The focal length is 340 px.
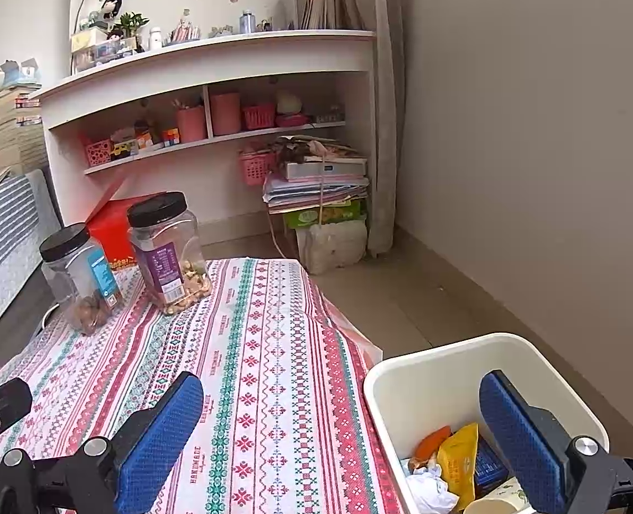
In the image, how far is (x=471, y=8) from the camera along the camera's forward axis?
23.35 inches

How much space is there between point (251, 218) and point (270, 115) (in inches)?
17.80

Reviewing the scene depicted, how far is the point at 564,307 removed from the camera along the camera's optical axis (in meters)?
0.53

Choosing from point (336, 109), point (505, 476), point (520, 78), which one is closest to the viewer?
point (505, 476)

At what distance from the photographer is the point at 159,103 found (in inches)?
42.48

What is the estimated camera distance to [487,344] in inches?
14.94

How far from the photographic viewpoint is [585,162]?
0.44 m

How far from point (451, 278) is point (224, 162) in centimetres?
95.4

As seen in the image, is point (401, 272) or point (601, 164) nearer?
point (601, 164)

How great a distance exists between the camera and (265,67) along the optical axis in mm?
820

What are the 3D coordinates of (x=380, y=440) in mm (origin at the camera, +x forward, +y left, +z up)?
(275, -56, -168)

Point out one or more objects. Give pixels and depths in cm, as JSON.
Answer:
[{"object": "yellow wrapper", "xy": [460, 459], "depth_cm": 37.8}, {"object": "wall", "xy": [592, 169], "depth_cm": 42.8}, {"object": "paper cup", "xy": [490, 512], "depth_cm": 27.9}, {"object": "white trash bin", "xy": [454, 362], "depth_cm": 38.0}]

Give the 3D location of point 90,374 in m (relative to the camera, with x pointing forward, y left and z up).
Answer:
(0.375, 0.317, -0.155)

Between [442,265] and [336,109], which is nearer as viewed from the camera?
[442,265]

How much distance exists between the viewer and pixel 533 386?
0.34 meters

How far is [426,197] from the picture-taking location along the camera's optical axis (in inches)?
38.98

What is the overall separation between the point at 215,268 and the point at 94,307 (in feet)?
0.76

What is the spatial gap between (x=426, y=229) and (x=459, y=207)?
0.19 meters
